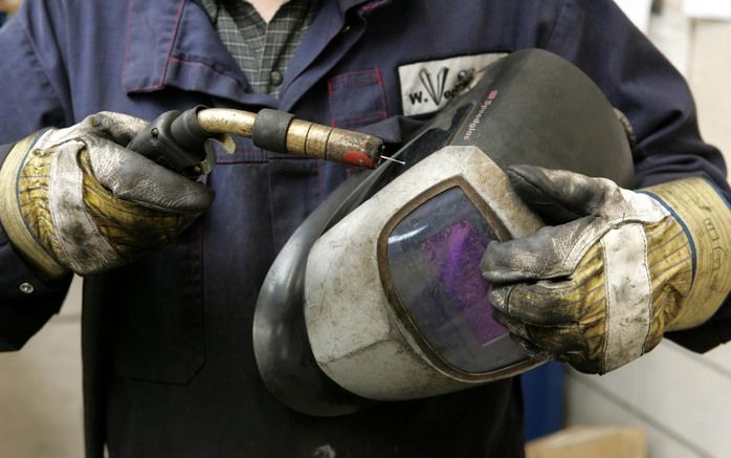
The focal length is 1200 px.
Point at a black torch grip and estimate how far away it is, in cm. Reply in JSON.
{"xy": [174, 142], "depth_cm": 92.2}
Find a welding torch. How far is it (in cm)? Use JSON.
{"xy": [260, 127], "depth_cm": 90.7}
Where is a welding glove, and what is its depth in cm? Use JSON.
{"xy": [611, 266], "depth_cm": 86.2}
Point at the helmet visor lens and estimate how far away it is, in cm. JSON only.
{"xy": [449, 283], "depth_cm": 90.5}
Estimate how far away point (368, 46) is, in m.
1.07
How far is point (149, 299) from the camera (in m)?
1.07
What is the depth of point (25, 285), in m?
1.00
